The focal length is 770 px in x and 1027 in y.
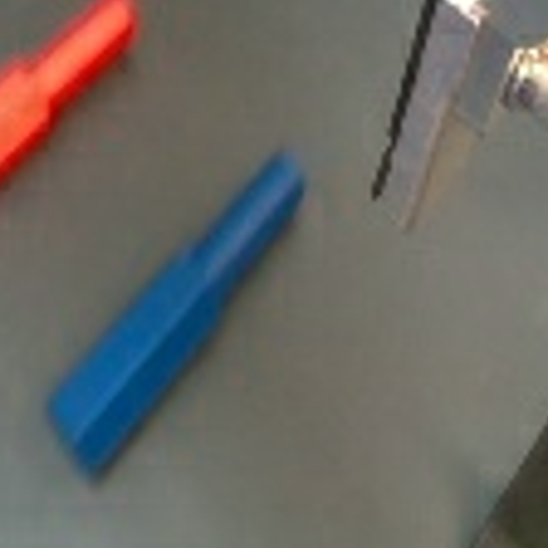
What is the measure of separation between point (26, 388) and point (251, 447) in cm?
7.1

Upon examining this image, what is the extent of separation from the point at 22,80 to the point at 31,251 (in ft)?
0.15

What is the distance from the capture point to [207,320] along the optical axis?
238mm

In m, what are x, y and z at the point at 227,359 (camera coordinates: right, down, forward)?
(-0.015, 0.020, 0.247)

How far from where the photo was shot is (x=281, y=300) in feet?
0.84

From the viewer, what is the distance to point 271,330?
0.25 meters

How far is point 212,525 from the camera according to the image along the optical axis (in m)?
0.23

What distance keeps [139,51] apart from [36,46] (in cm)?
4.1

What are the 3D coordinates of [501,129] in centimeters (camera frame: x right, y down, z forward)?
(8.3, -4.1, 29.1)

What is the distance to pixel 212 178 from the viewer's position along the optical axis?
273 mm

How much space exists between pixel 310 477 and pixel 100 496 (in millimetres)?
62

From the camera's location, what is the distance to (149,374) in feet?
0.74

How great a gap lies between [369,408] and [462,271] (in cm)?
5.1

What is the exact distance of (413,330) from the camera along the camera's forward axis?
25.6cm

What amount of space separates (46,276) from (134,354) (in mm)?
50

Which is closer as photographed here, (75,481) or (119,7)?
(75,481)

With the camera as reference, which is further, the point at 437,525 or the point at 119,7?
the point at 119,7

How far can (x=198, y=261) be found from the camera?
23.7 centimetres

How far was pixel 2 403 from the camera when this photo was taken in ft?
0.77

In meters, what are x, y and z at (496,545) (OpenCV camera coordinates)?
(0.060, 0.055, 0.224)
